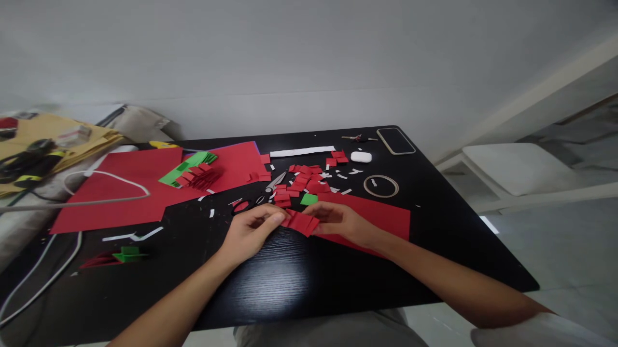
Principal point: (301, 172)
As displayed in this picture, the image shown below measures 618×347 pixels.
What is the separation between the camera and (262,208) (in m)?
0.259

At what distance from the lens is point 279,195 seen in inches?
15.26

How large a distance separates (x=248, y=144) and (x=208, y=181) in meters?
0.195

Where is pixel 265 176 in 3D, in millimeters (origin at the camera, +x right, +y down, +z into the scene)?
(-100, 15, 428)

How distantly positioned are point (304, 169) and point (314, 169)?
30 mm

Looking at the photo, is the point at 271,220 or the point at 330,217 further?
the point at 330,217

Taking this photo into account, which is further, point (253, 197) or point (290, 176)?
point (290, 176)

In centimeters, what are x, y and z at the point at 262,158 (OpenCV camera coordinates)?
(-11.9, -5.6, 47.1)

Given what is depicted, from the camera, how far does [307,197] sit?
15.02 inches

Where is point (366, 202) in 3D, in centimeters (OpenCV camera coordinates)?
(15.9, 9.7, 37.4)

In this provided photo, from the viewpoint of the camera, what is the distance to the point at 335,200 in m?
0.371

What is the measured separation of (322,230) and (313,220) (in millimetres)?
25

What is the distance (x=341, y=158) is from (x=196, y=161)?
0.423 metres

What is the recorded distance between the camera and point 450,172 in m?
1.356

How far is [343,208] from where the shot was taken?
282 millimetres

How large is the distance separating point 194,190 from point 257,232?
291 millimetres

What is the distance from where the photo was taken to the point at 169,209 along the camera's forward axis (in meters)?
0.383

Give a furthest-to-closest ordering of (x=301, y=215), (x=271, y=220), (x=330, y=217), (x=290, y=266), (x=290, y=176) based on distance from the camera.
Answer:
1. (x=290, y=266)
2. (x=290, y=176)
3. (x=330, y=217)
4. (x=301, y=215)
5. (x=271, y=220)

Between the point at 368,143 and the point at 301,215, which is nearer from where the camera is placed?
the point at 301,215

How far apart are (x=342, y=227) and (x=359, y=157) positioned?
0.969ft

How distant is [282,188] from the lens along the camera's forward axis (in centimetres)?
40.1

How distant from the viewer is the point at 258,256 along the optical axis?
0.525 meters

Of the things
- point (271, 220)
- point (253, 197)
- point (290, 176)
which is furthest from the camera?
point (290, 176)
